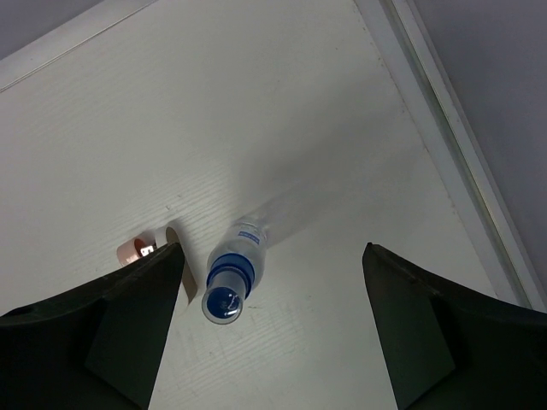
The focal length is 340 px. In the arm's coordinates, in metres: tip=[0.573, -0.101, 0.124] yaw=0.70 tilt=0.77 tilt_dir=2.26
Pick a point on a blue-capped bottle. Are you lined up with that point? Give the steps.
Blue-capped bottle: at (236, 260)
Spot straight below the gripper: (272, 217)
Offset right in the picture ≈ -0.017 m
Offset up in the picture ≈ -0.008 m
Picture right, in the arm's axes = (cos(yaw), sin(yaw)) = (cos(0.70), sin(0.70)) = (0.765, 0.644)
Picture up, in the arm's axes = (-sin(yaw), cos(yaw)) = (-0.644, 0.765)
Move = offset right × picture right + offset up × picture up = -0.017 × (0.765, 0.644) + (-0.008) × (-0.644, 0.765) = (-0.008, -0.017) m
Goal = tip + move = (0.573, -0.101) + (-0.008, -0.017) = (0.565, -0.118) m
Length of the move = √((-0.008)² + (-0.017)²) = 0.019 m
Lined up (within 0.02 m)? 0.019 < 0.02, so yes
